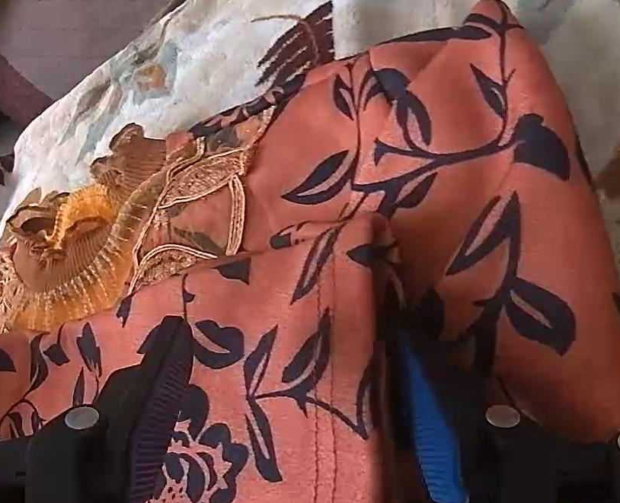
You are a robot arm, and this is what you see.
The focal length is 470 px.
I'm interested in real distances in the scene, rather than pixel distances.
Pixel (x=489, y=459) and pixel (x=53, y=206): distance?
That's roughly 30.2 cm.
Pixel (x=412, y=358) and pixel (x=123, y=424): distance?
That's roughly 6.2 cm.
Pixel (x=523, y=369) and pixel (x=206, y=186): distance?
That's roughly 14.8 cm.
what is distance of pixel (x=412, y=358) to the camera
Its depth is about 10.1 cm.
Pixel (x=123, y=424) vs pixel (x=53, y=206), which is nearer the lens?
That would be pixel (x=123, y=424).
